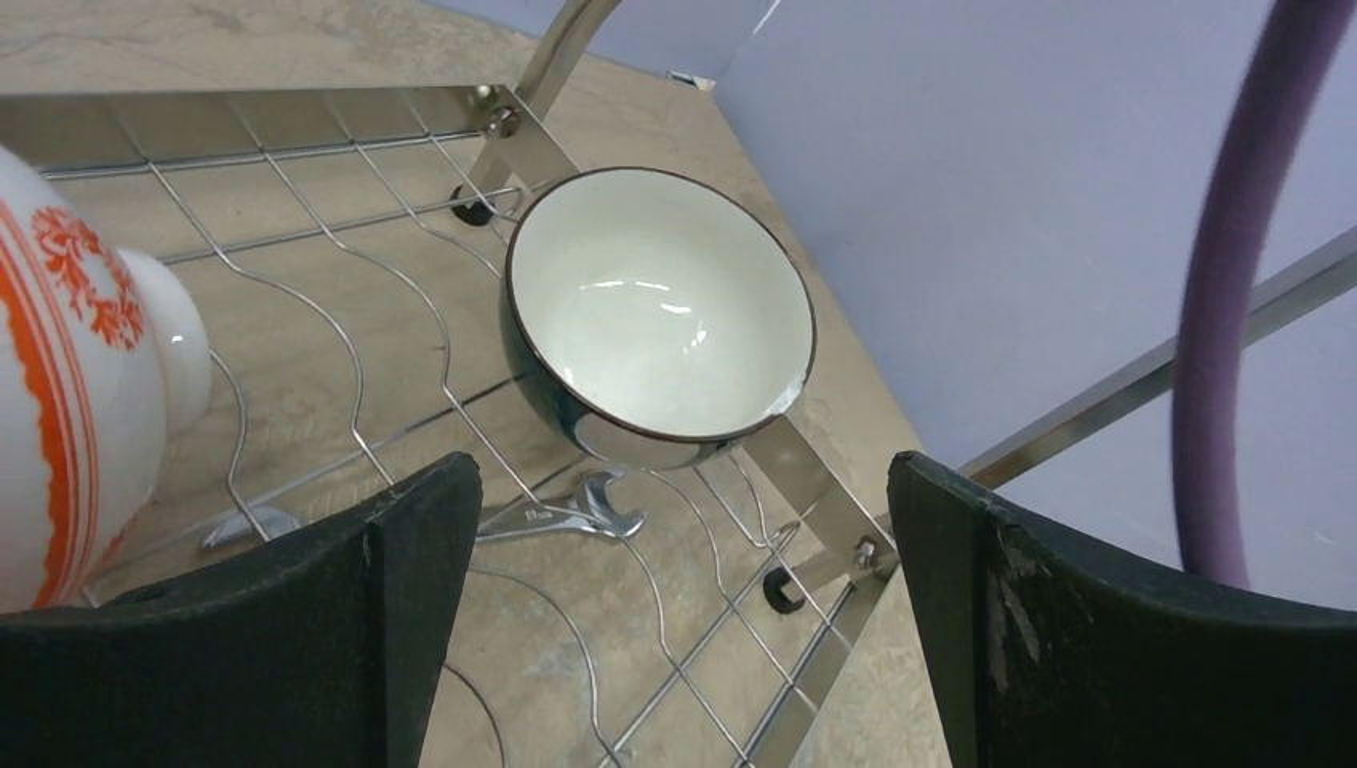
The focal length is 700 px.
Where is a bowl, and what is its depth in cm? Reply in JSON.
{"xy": [656, 312], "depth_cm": 26.6}
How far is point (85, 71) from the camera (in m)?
0.282
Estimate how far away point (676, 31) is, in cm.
60.8
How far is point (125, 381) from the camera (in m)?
0.124
